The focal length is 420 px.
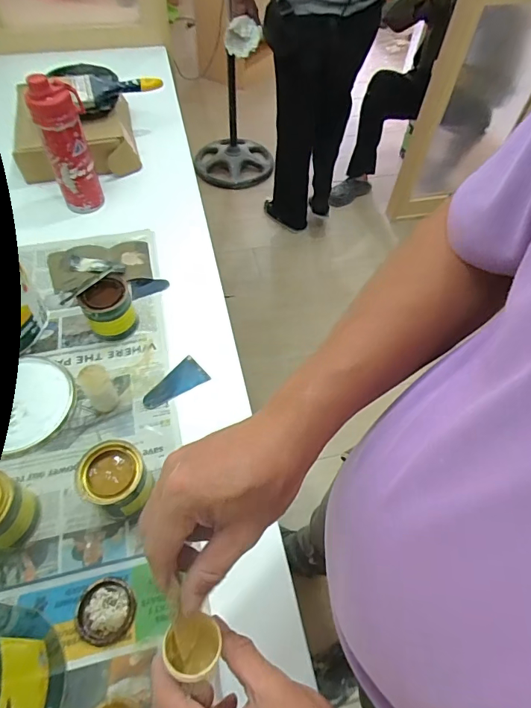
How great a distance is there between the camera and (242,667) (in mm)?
298

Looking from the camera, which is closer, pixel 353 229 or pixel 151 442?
pixel 151 442

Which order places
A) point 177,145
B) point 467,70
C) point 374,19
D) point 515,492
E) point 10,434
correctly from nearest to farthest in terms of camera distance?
point 515,492 < point 10,434 < point 177,145 < point 374,19 < point 467,70

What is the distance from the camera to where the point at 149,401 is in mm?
592

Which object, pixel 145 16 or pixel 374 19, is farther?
pixel 374 19

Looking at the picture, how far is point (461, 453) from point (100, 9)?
1343 millimetres

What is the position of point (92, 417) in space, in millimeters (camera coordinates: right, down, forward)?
(-235, 87, 578)

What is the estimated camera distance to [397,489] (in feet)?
0.838

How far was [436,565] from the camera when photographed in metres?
0.208

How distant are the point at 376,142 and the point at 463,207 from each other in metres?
1.965

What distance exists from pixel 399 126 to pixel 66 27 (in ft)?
4.972

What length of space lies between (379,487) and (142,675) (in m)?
0.343

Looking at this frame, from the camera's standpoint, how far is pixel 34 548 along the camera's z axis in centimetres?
48.5

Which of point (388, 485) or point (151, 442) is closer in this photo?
point (388, 485)

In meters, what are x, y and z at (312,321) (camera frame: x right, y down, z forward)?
(0.188, -0.129, 1.686)

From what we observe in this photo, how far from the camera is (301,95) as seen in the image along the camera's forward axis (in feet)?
4.791

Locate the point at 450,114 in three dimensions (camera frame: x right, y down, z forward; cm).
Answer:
(76.3, -98.7, 174.7)

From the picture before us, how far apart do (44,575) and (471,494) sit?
469 millimetres

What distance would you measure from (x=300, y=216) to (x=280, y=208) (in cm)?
11.5

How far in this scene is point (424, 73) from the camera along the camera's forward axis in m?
1.810

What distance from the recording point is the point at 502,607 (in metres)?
0.171

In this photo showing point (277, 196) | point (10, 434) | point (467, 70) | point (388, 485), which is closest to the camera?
point (388, 485)

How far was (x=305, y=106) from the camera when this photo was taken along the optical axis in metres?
1.524
